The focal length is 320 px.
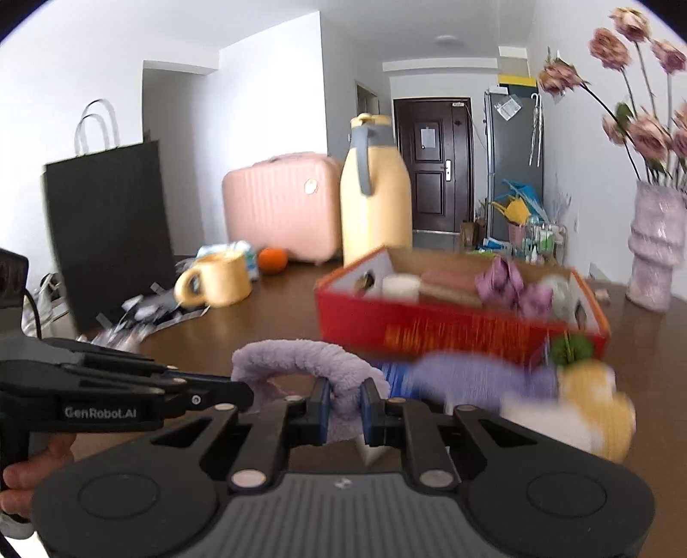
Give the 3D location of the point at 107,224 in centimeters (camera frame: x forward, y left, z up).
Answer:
(45.9, 44.0, 15.6)

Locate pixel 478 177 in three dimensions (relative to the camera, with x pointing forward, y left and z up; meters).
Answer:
(4.086, -1.947, 1.915)

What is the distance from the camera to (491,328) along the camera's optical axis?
295 millimetres

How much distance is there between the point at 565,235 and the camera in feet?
5.576

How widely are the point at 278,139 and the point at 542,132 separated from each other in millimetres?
2561

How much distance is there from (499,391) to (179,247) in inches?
181.98

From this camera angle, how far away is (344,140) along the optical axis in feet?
9.786

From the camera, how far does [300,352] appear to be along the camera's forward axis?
16.1 centimetres

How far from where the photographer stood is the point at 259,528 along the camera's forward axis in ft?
0.147

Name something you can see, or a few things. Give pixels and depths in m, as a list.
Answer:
- black paper bag (107,232): 0.463 m
- yellow mug (219,279): 0.512 m
- open red box (451,331): 0.319 m
- yellow plush (593,408): 0.170 m
- lilac cloth (301,356): 0.160 m

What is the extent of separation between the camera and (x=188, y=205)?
3665mm

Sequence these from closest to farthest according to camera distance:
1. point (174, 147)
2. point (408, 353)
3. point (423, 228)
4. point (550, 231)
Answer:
point (408, 353) → point (550, 231) → point (174, 147) → point (423, 228)

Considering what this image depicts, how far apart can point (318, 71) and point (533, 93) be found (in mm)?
2046

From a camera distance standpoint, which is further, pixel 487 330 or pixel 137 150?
pixel 137 150

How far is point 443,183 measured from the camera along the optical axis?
4.355 meters

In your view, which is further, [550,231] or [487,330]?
[550,231]

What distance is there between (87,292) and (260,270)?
371 mm

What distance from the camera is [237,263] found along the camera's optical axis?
0.526 m
